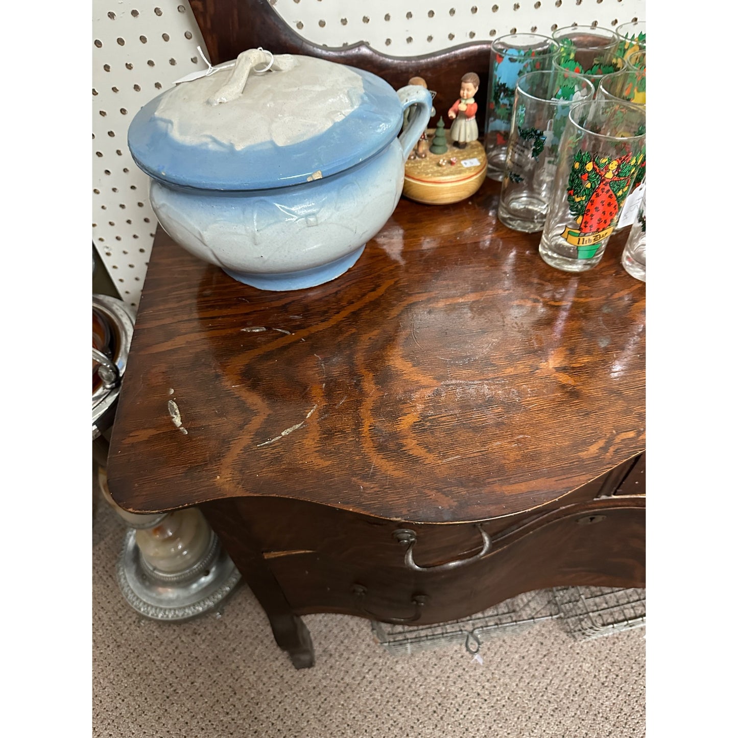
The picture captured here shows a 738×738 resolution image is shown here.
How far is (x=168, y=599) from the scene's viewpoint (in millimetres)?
1137

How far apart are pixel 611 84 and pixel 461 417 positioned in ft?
1.66

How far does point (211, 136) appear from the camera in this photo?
533 millimetres

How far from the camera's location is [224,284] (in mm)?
697

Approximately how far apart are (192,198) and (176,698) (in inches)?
38.9

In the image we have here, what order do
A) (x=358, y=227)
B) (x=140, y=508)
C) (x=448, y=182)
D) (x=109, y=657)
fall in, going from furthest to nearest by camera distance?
(x=109, y=657) → (x=448, y=182) → (x=358, y=227) → (x=140, y=508)

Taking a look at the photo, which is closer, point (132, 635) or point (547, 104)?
point (547, 104)

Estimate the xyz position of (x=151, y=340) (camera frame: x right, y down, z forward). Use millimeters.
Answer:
(-256, -33, 635)

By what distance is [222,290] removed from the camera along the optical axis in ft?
2.26

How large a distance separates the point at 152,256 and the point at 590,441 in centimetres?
61

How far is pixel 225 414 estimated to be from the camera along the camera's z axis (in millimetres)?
555

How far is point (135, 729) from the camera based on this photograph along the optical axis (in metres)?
1.03

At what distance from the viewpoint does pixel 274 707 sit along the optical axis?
1051 millimetres

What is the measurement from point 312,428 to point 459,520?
17 cm

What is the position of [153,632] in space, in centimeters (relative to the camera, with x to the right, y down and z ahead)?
(-46, 56, 115)

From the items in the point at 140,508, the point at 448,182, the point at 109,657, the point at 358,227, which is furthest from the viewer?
the point at 109,657

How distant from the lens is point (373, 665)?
1.10 meters

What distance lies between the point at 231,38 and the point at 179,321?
413 mm

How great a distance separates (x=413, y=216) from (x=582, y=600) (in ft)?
2.97

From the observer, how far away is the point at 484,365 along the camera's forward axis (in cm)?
58

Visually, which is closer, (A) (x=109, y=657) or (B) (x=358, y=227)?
(B) (x=358, y=227)

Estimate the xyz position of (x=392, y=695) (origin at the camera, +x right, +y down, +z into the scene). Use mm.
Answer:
(46, 642, 1061)

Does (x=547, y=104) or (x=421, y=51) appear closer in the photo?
(x=547, y=104)
